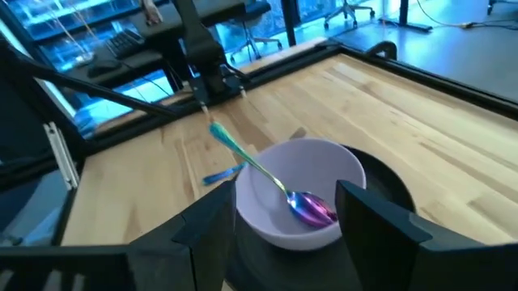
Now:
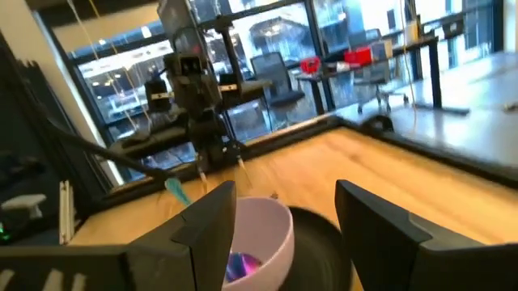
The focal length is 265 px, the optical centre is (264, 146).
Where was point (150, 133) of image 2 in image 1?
[117, 59]
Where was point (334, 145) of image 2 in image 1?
[340, 73]
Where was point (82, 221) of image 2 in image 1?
[80, 162]
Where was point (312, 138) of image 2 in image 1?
[313, 65]
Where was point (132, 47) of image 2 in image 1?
out of view
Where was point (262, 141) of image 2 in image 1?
[260, 69]
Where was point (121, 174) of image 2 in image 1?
[69, 101]
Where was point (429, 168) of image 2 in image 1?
[441, 100]
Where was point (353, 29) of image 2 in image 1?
out of view
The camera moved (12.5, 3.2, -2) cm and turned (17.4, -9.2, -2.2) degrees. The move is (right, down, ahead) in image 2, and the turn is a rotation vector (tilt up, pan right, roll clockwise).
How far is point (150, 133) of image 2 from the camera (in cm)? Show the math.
Same point in image 1: (117, 59)
Lens distortion: small
Corrected for the turn = (117, 59) rotated by (-17.4, 9.2, 2.2) degrees = (176, 141)
Parallax in x = 176 - 150 = 26 px
Pixels from centre = 176 - 264 = -88 px
Depth = (focal length * move right - pixels from centre * move ahead) / parallax = (265 * 12.5 - (-88) * (-2)) / 26 = (3312.5 - 176) / 26 = 3136.5 / 26 = 120.6 cm
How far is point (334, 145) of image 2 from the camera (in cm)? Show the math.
Same point in image 1: (340, 73)
Lens distortion: small
Corrected for the turn = (340, 73) rotated by (-17.4, 9.2, 2.2) degrees = (387, 157)
Parallax in x = 387 - 334 = 53 px
Pixels from centre = 387 - 264 = 123 px
Depth = (focal length * move right - pixels from centre * move ahead) / parallax = (265 * 12.5 - 123 * (-2)) / 53 = (3312.5 - (-246)) / 53 = 3558.5 / 53 = 67.1 cm
